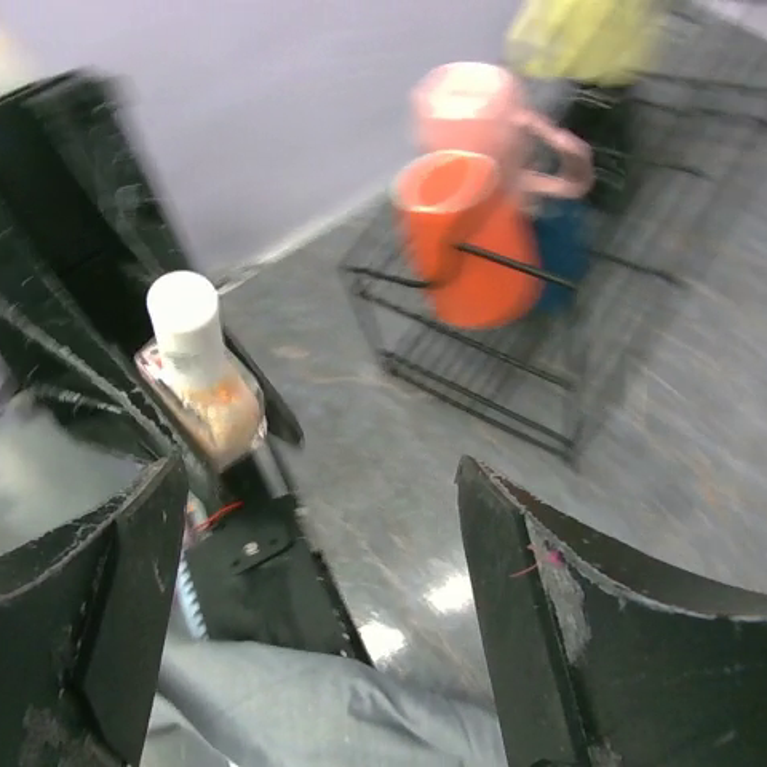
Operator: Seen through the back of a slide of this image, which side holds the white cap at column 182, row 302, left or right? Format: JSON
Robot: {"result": "right"}
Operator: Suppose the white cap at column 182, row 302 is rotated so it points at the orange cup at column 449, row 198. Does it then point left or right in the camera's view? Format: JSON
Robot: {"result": "right"}
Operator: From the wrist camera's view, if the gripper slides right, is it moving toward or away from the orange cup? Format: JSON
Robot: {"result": "toward"}
